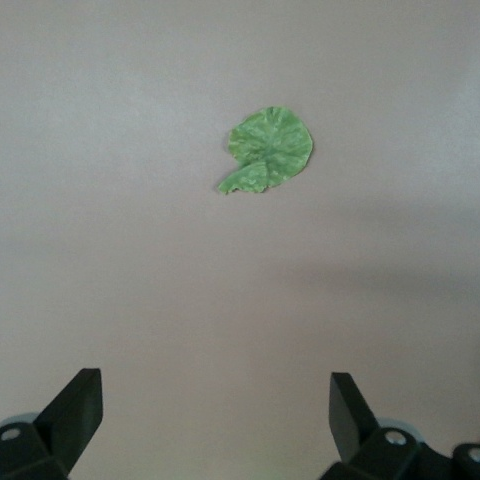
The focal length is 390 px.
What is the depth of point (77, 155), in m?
0.572
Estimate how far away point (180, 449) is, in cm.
66.2
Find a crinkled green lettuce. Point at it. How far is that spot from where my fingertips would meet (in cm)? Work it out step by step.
Where the fingertips would meet: at (216, 390), depth ≈ 16.4 cm
Crinkled green lettuce: at (270, 145), depth ≈ 54.6 cm
Ahead = object depth - fingertip depth = 54.6 - 16.4 = 38.2 cm
Right of the fingertips ≈ 5.2 cm
Down from the fingertips ≈ -20.2 cm
Distance = √(ahead² + right² + down²) = √(38.2² + 5.2² + (-20.2)²) = 43.5 cm
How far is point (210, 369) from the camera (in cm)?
62.8
